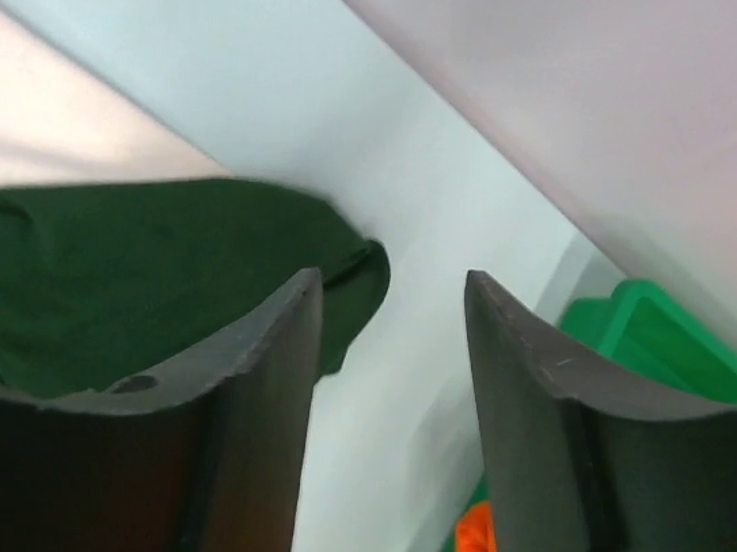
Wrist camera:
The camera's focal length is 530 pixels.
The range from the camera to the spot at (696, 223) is 30 centimeters.
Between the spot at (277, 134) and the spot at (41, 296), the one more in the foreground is the spot at (41, 296).
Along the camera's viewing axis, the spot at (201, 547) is 6 centimeters out.
